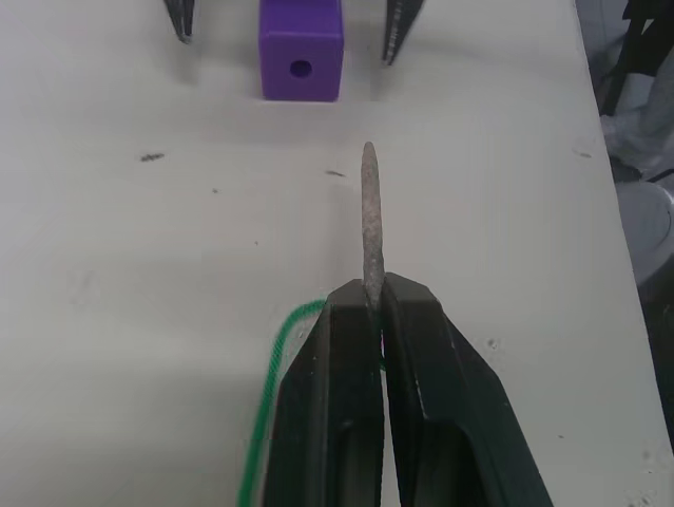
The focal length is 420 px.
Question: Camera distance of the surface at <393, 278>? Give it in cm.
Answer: The camera is 9.1 centimetres from the surface at <393, 278>.

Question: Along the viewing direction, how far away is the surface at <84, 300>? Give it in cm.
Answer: Depth: 12.3 centimetres.

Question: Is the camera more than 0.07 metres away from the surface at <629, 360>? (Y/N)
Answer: Y

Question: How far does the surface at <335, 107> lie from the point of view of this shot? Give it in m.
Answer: About 0.161 metres from the camera.

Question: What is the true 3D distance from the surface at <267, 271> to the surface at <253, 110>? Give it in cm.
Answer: They're about 6.7 centimetres apart.

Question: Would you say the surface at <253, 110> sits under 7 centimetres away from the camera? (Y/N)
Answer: N

